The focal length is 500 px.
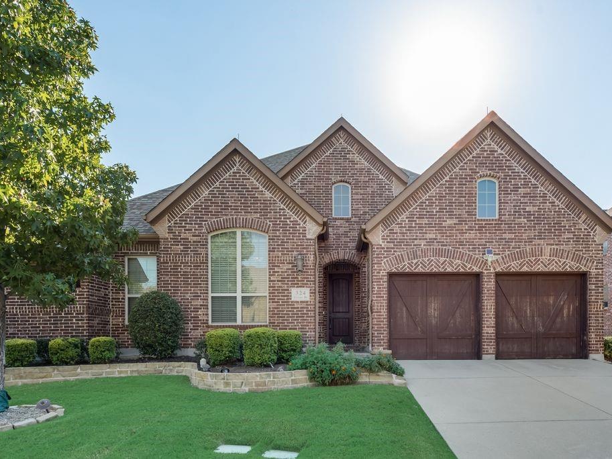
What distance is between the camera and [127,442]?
22.7 ft

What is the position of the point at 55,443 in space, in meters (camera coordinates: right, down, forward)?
(-3.50, 3.00, 6.97)

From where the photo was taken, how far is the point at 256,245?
1334 centimetres

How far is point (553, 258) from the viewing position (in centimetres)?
1310

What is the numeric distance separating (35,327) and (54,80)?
276 inches

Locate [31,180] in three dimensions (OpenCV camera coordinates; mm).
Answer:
(-4615, -819, 8382)

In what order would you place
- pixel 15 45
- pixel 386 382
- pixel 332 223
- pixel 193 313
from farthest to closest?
pixel 332 223, pixel 193 313, pixel 386 382, pixel 15 45

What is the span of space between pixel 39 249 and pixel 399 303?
856 centimetres

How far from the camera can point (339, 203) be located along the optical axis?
17047 mm

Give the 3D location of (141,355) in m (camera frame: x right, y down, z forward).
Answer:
(-4.16, 3.21, 12.66)

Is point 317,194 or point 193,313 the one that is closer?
point 193,313

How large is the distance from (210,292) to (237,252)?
1.27m

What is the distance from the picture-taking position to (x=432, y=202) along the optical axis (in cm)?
1321

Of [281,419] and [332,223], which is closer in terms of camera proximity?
[281,419]

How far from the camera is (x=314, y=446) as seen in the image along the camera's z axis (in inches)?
261

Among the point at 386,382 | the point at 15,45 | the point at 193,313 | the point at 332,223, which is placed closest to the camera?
the point at 15,45

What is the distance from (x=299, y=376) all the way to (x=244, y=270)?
387 centimetres

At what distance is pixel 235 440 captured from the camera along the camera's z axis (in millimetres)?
7012

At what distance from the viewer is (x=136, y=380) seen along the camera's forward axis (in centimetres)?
1103

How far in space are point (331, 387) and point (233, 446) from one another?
3453 mm

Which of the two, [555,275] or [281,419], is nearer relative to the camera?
[281,419]

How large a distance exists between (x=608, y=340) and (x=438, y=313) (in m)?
4.89

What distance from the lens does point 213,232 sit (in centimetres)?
1328
